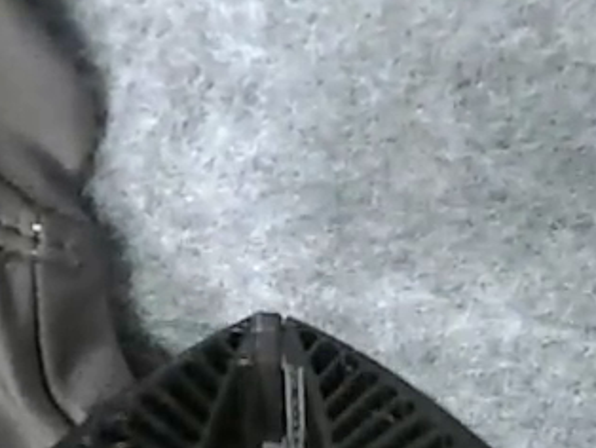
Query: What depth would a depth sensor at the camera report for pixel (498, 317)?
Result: ~13.7 cm.
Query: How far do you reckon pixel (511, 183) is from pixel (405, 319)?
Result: ~2.8 cm.
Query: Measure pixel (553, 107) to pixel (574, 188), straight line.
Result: ~1.3 cm.
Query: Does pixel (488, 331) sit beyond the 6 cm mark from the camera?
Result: Yes.
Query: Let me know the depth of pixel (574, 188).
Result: ~12.7 cm.
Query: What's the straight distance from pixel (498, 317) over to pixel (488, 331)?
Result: ~0.3 cm.
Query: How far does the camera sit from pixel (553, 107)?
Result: ~12.2 cm.
